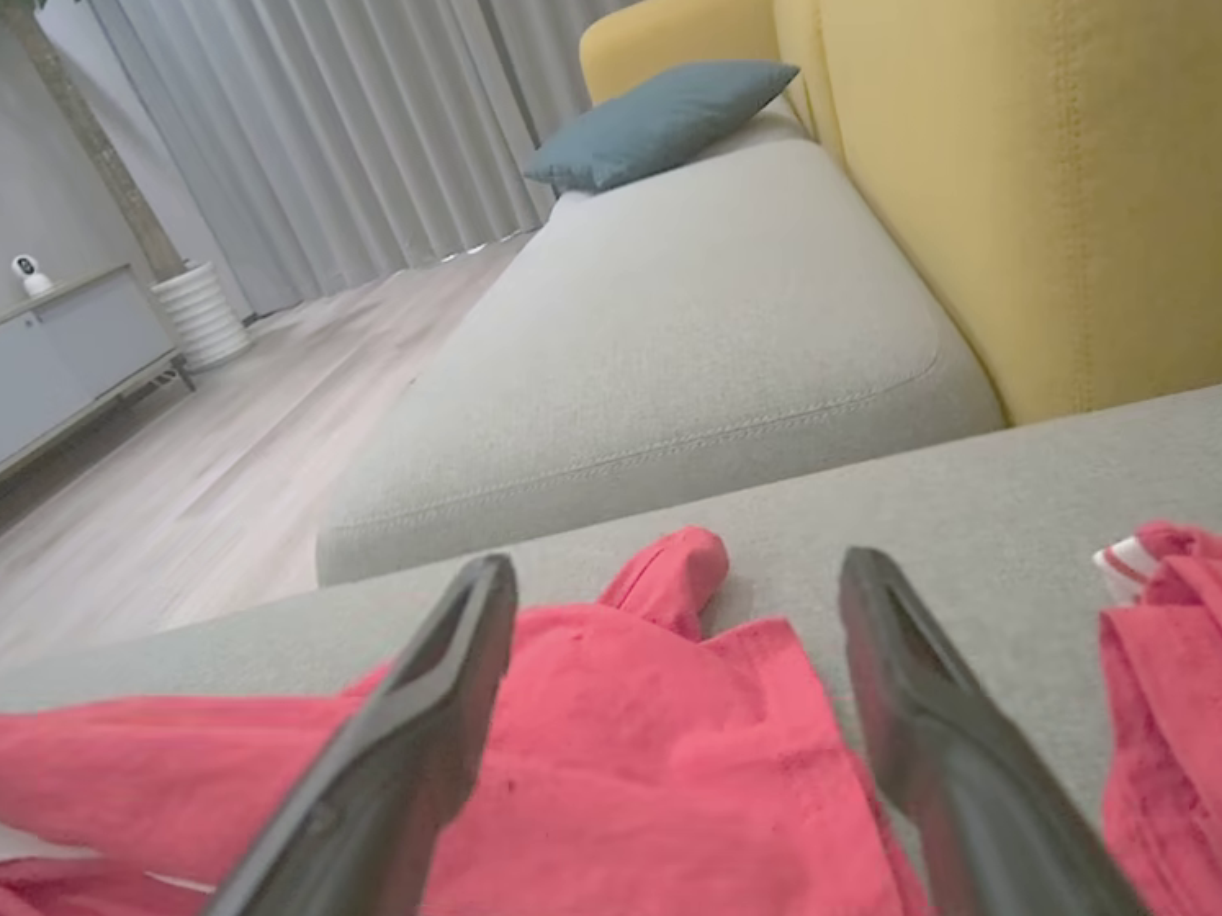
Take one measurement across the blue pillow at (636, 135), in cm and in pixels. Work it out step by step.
Actual span ≈ 53.0 cm
Endpoints: (547, 182), (779, 62)
Span in the image = √((779 − 547)² + (182 − 62)²) = 261 px
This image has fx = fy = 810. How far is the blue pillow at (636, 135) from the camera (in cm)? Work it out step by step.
Distance from the camera = focal length × actual span ÷ span in the image = 810 × 53.0 ÷ 261 = 164.5 cm
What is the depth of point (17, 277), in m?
2.665
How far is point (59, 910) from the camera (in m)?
0.227
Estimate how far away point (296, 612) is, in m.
0.463
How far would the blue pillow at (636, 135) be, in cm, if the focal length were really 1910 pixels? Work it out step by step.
Distance from the camera = focal length × actual span ÷ span in the image = 1910 × 53.0 ÷ 261 = 387.9 cm
